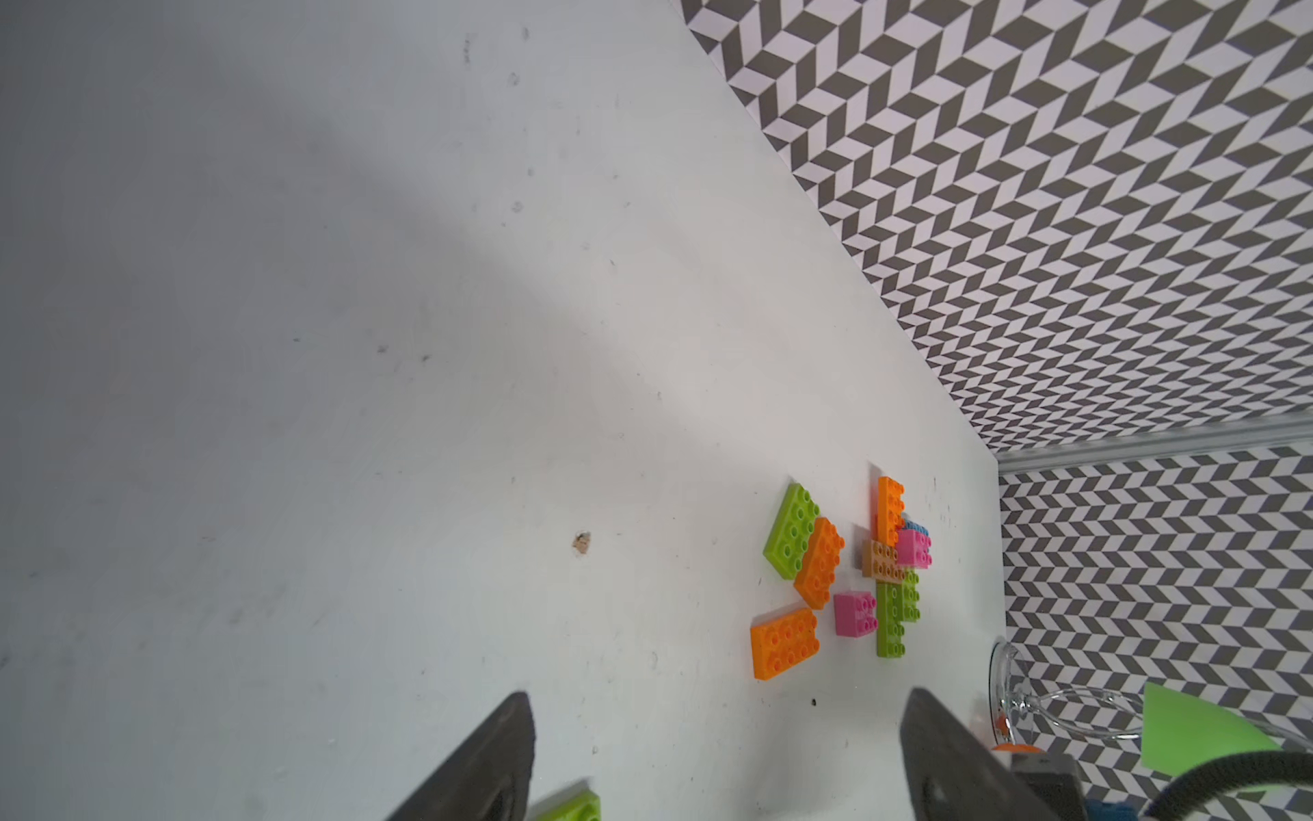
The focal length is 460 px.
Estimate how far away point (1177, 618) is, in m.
0.68
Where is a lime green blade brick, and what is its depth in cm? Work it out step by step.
Pixel: (795, 523)
Edges: (777, 571), (808, 493)
Span in pixels = √((808 - 777)² + (571 - 493)²) = 84 px
Actual span ≈ 6.5 cm
Depth = focal length × actual span / span in pixels = 460 × 6.5 / 84 = 35.6 cm
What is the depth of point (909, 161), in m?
0.44
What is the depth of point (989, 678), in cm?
64.6
